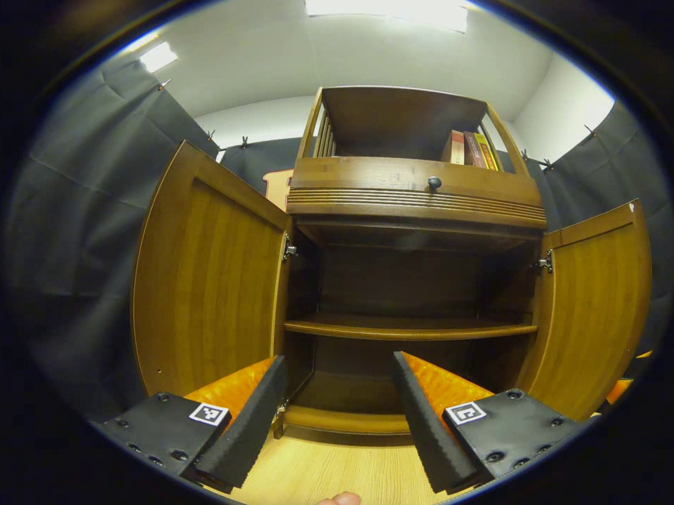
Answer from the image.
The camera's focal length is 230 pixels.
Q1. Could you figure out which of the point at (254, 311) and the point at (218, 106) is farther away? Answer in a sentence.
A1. The point at (218, 106) is farther.

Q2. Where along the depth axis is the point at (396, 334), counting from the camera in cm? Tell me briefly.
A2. Somewhere near 36.1 centimetres.

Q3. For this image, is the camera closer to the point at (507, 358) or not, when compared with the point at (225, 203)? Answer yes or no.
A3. no

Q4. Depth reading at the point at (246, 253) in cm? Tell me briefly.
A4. Depth: 31.2 centimetres.

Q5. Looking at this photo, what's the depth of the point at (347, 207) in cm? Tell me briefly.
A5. About 41.0 centimetres.

